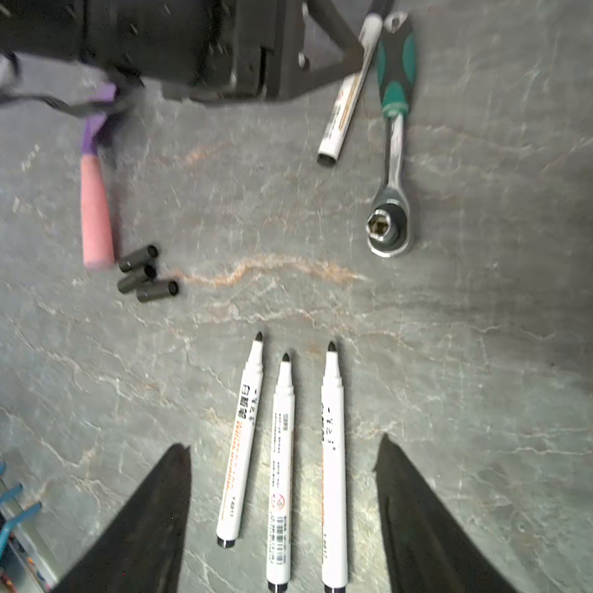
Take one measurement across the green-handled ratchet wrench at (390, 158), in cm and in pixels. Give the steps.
Real size ≈ 15.9 cm
Edges: (388, 257), (395, 12)
Apparent size = √((395 − 388)² + (257 − 12)²) = 245 px
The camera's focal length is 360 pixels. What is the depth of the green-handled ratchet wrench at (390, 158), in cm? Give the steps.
Depth = focal length × real size / apparent size = 360 × 15.9 / 245 = 23.4 cm
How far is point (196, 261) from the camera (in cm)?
29.8
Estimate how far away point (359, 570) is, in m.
0.205
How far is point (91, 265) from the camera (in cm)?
32.9
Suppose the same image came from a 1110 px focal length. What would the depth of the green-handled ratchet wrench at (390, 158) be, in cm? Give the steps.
Depth = focal length × real size / apparent size = 1110 × 15.9 / 245 = 72.0 cm
